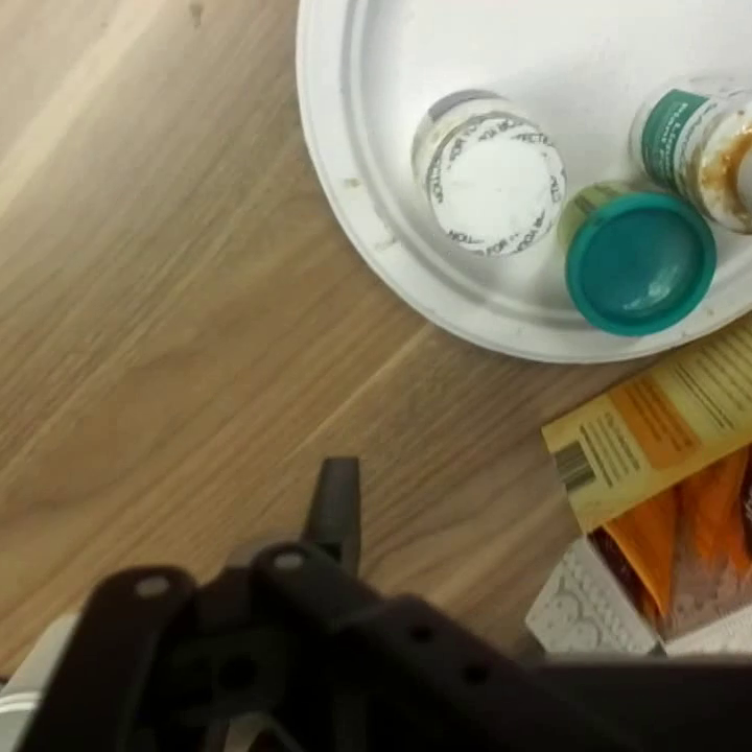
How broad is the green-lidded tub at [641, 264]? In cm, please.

5.1 cm

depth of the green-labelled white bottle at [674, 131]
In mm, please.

251 mm

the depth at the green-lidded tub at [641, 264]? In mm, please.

265 mm

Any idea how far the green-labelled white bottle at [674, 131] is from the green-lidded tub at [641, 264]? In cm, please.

4.4 cm

